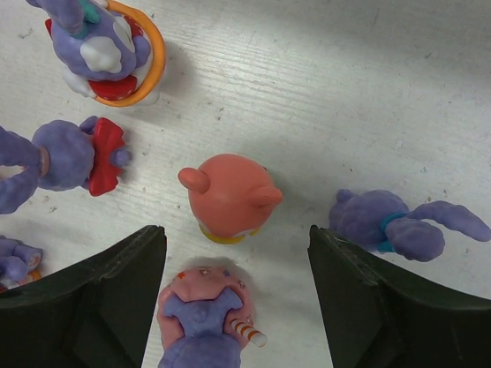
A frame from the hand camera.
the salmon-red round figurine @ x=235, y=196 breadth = 3.9 centimeters
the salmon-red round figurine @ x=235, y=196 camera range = 14.9 centimeters
